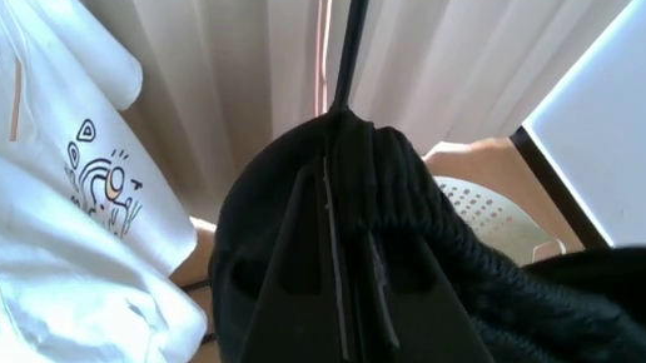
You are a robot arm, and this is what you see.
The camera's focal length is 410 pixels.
point column 556, row 68–point column 383, row 31 distance (feet)	2.4
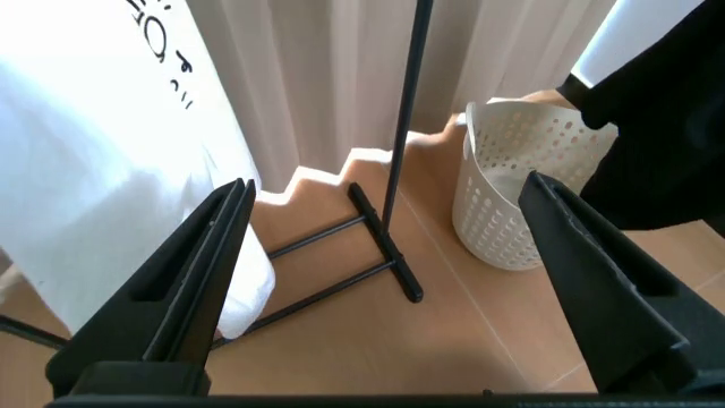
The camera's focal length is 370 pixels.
point column 409, row 387–point column 572, row 181 distance (feet)	2.3
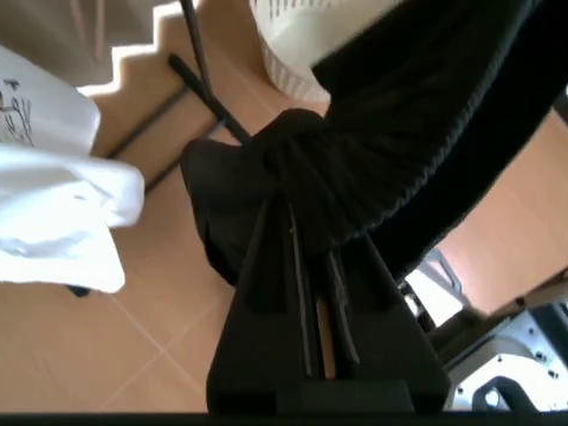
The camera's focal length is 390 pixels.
point column 44, row 376–point column 53, row 326 distance (feet)	0.5
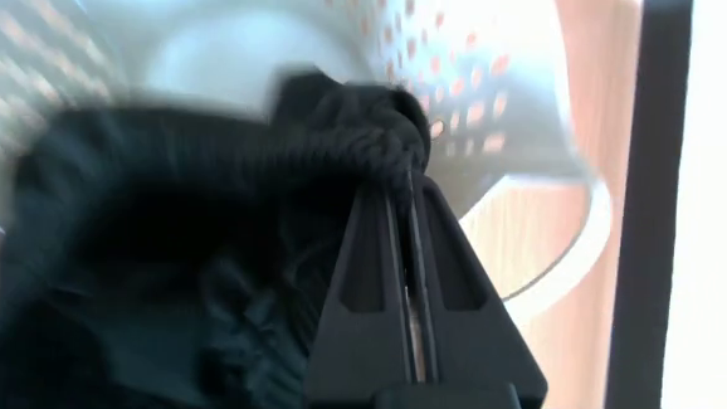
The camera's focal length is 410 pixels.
point column 394, row 13–point column 668, row 223 distance (feet)	1.8
